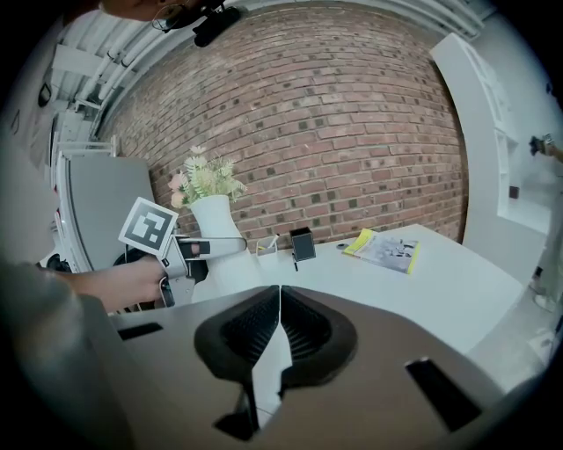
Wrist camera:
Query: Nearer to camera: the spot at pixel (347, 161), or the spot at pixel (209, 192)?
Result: The spot at pixel (209, 192).
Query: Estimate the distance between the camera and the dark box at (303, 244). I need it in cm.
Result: About 53.1 centimeters.
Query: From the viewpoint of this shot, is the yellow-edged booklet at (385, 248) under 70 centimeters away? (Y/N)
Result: Y.
